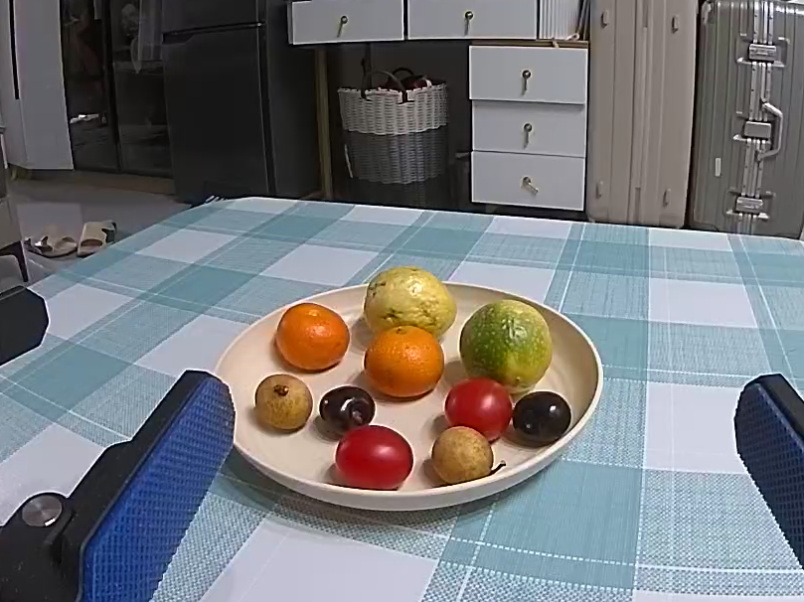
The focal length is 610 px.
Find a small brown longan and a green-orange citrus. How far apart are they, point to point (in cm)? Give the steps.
Small brown longan: at (462, 455), depth ≈ 23.7 cm
Green-orange citrus: at (504, 346), depth ≈ 28.8 cm
Difference across the image ≈ 4.0 cm
Depth difference = 28.8 - 23.7 = 5.1 cm
Total distance = √(difference across the image² + depth difference²) = √(4.0² + 5.1²) = 6.5 cm
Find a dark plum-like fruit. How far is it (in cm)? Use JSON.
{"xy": [542, 417], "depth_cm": 26.1}
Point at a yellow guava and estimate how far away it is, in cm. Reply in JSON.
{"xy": [409, 303], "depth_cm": 33.5}
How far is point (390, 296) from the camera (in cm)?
33.6
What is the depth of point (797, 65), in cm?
142.9
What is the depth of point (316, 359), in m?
0.320
